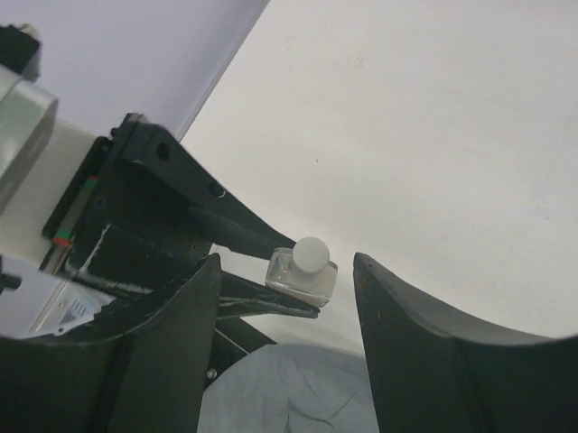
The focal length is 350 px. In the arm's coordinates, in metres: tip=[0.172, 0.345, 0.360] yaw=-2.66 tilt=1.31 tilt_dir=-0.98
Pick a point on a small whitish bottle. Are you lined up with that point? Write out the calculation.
Small whitish bottle: at (302, 272)
Where the gripper would land if lowered straight down: (309, 278)
Gap right in the image ≈ -0.004 m
Gap up in the image ≈ 0.002 m
Image right, in the arm's axes = (cos(yaw), sin(yaw)) = (cos(-2.66), sin(-2.66)) = (-0.886, -0.463)
Image up, in the arm's axes = (-sin(yaw), cos(yaw)) = (0.463, -0.886)
Move = gap right * image right + gap up * image up = -0.004 * (-0.886, -0.463) + 0.002 * (0.463, -0.886) = (0.004, 0.000) m
Target = tip + move = (0.172, 0.345) + (0.004, 0.000) = (0.176, 0.345) m
Length of the move = sqrt(0.004^2 + 0.000^2) = 0.004 m
Lined up (within 0.02 m)? 0.004 < 0.02, so yes
